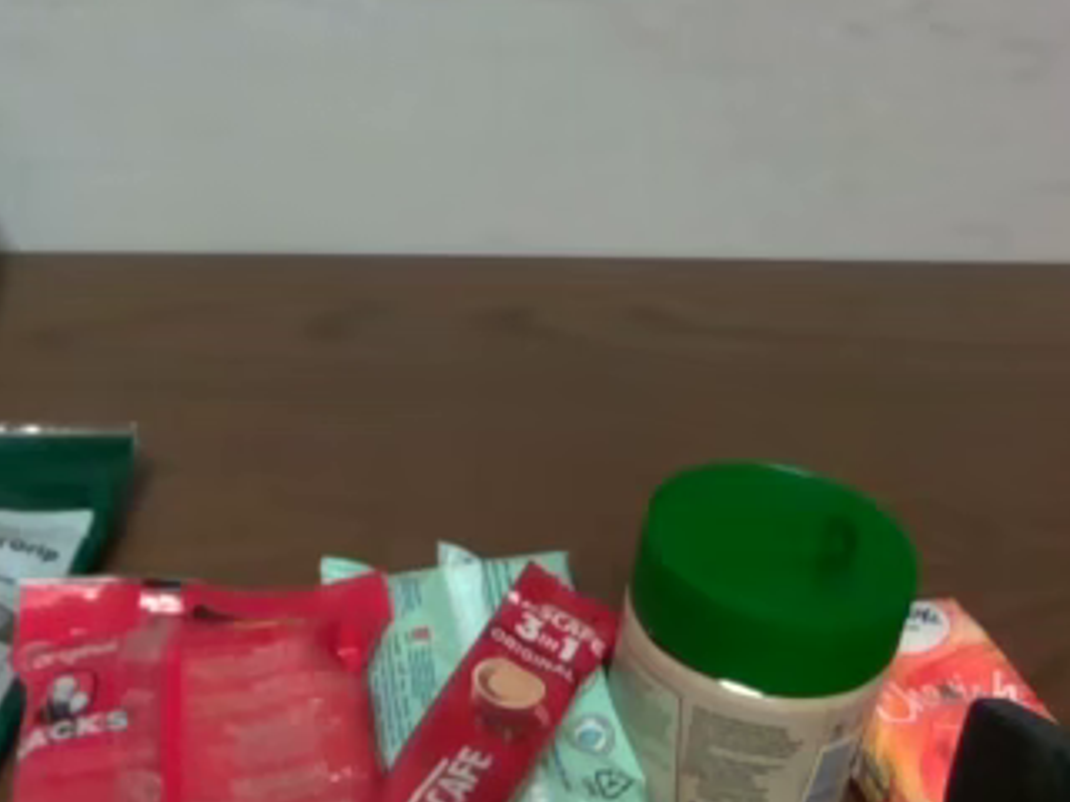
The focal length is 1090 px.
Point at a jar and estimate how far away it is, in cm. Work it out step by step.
Pixel: (770, 596)
Opposite edges: (628, 620), (874, 696)
Apparent size = sqrt((874 - 628)**2 + (696 - 620)**2) = 257 px
Physical size ~ 5.9 cm
Distance from the camera = focal length * physical size / apparent size = 1090 * 5.9 / 257 = 25.0 cm
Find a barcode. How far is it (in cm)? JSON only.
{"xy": [830, 780], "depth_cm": 27.2}
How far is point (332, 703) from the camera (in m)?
0.28
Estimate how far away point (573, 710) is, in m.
0.29
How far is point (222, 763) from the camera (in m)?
0.27
